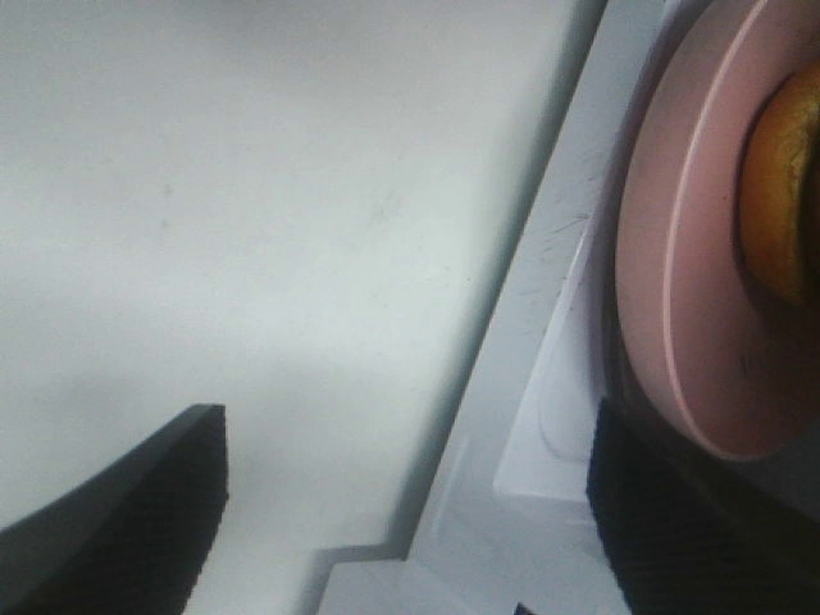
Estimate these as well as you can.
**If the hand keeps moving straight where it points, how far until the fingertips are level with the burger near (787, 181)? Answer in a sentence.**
The burger near (787, 181) lies ahead of the gripper tips, along the gripper axis, by 0.153 meters.

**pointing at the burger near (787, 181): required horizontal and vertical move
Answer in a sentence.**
Lining up the fingers on the burger near (787, 181) means moving them 0.155 meters right and 0.017 meters up.

